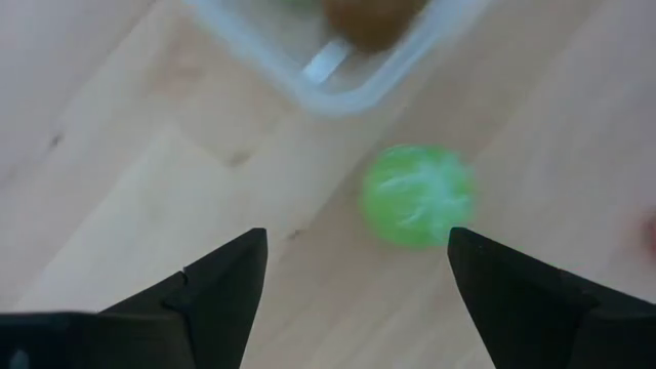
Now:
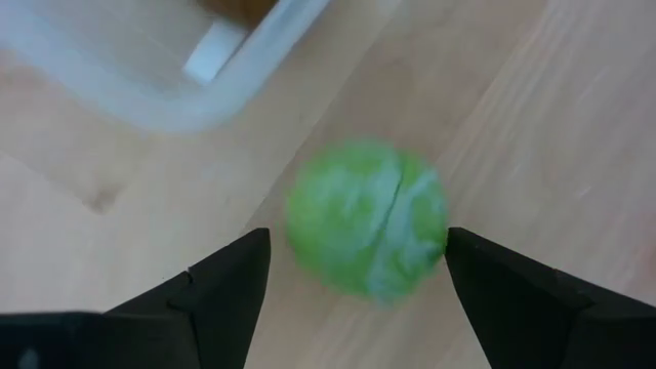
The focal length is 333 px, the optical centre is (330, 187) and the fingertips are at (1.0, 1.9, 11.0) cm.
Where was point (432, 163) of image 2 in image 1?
[472, 156]
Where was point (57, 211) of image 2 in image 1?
[204, 167]
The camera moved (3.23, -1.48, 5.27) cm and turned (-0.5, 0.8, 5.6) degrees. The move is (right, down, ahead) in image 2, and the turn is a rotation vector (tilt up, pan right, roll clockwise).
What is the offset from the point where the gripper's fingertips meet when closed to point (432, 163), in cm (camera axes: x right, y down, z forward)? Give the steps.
Same point in image 1: (472, 156)
Lens distortion: small, but the parallax is too slight for a reliable depth
Estimated depth: about 13.0 cm
Right of the camera = (x - centre x) * depth / focal length = (432 - 330) * 13.0 / 333 = 4.0 cm
Down from the camera = (y - centre y) * depth / focal length = (163 - 187) * 13.0 / 333 = -0.9 cm
Offset = (right, down, depth) - fingertips = (4.0, -0.9, 13.0) - (1.0, 1.9, 11.0) = (3.0, -2.8, 2.0) cm
Would the fingertips close on that exact spot? no
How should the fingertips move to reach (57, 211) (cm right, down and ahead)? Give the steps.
Same point in image 1: (204, 167)
Lens distortion: small
With the camera's turn undone = (204, 167) rotated by (0.5, -0.8, -5.6) degrees = (197, 177)
Shift in x = 197 - 57 = 140 px
Pixels from centre = 197 - 330 = -133 px
Depth = (focal length * move right - pixels from centre * move ahead) / shift = (333 * 3.23 - (-133) * 5.27) / 140 = (1075.59 - (-700.91)) / 140 = 1776.5 / 140 = 12.7 cm
Right of the camera: about -10.6 cm
Down from the camera: about 0.9 cm
Offset = (right, down, depth) - fingertips = (-10.6, 0.9, 12.7) - (1.0, 1.9, 11.0) = (-11.6, -1.0, 1.7) cm
Would the fingertips close on that exact spot? no
